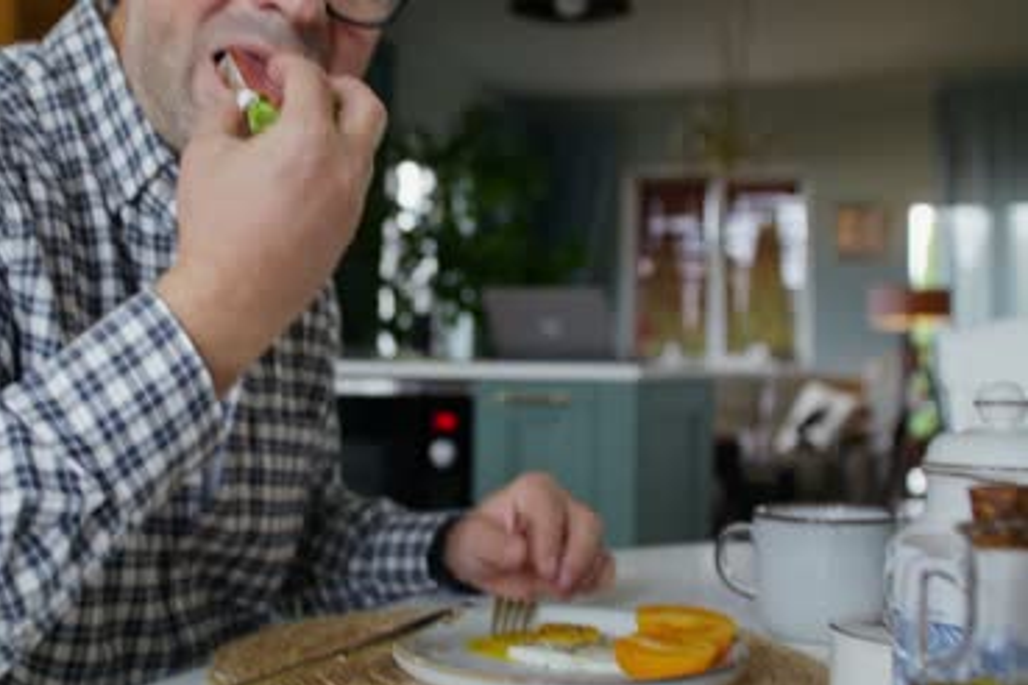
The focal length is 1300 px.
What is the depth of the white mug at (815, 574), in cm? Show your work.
Opposite edges: (713, 564), (886, 564)
Real span ≈ 10.8 cm
Apparent span = 886 - 713 = 173 px
Depth = focal length · real span / apparent span = 1300 · 10.8 / 173 = 81.2 cm
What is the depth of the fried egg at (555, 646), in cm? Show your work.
Opposite edges: (469, 644), (615, 654)
Real span ≈ 8.2 cm
Apparent span = √((615 - 469)² + (654 - 644)²) = 146 px
Depth = focal length · real span / apparent span = 1300 · 8.2 / 146 = 73.0 cm
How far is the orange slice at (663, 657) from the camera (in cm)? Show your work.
Opposite edges: (614, 657), (725, 657)
Real span ≈ 5.6 cm
Apparent span = 725 - 614 = 111 px
Depth = focal length · real span / apparent span = 1300 · 5.6 / 111 = 65.6 cm
